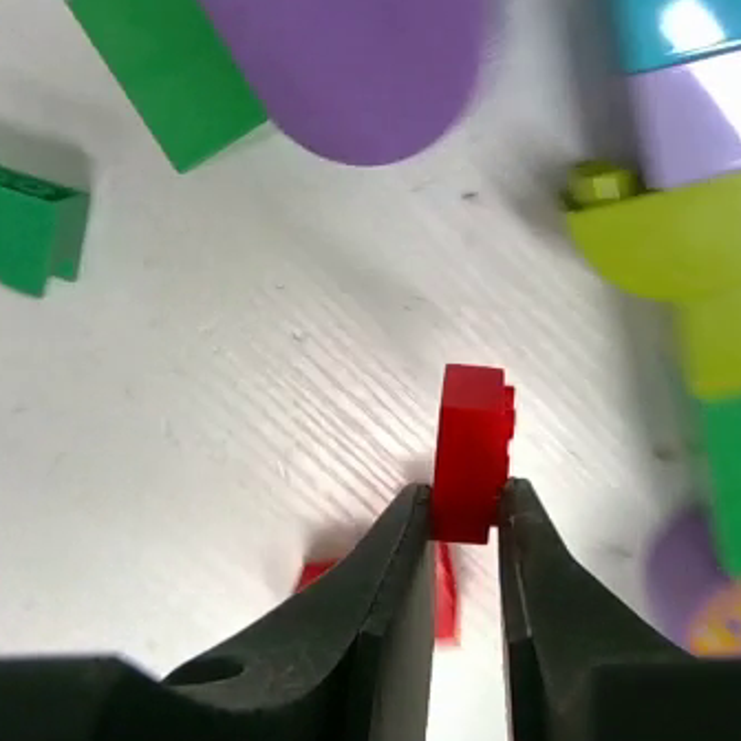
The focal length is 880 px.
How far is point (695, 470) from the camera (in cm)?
19.7
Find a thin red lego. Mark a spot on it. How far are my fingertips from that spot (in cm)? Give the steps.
Where the fingertips would meet: at (470, 500), depth ≈ 14.9 cm
Thin red lego: at (479, 402), depth ≈ 13.6 cm
Forward = object depth - fingertip depth = 13.6 - 14.9 = -1.3 cm
Right of the fingertips ≈ 0.2 cm
Down from the fingertips ≈ -1.7 cm
Straight-line distance = sqrt(forward^2 + right^2 + down^2) = sqrt((-1.3)^2 + 0.2^2 + (-1.7)^2) = 2.1 cm
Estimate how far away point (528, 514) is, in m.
0.122
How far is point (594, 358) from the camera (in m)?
0.187
